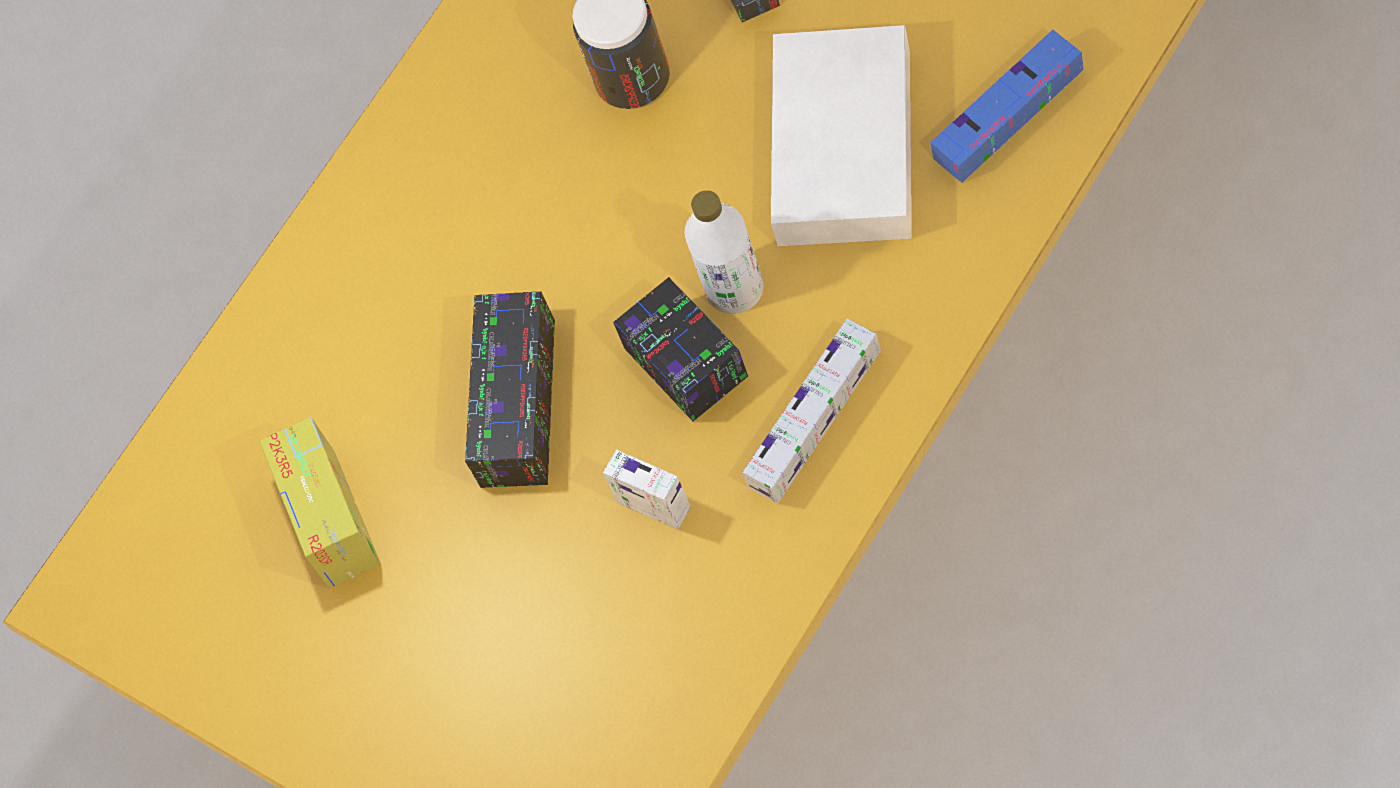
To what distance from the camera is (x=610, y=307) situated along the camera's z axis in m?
3.294

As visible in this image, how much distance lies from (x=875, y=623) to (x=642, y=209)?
0.697m

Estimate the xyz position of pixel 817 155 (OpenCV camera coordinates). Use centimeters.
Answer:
(12.6, -25.6, 326.7)

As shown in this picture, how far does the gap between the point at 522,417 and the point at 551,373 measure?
105mm

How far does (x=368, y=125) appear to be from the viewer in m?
3.441

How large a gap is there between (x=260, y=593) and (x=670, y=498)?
1.508 ft

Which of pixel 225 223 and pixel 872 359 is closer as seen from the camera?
pixel 872 359

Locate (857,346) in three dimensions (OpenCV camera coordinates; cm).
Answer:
(16.4, -5.0, 317.9)

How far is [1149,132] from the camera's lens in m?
3.973

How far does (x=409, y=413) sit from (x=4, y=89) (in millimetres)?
1297

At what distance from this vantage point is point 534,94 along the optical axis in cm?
342.2

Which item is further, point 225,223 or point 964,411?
point 225,223

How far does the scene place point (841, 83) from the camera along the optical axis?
10.825 feet

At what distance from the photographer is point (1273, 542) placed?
3.712 m

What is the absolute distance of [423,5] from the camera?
13.913 feet

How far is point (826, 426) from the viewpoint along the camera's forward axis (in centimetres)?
318.3

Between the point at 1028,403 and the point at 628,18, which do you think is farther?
the point at 1028,403
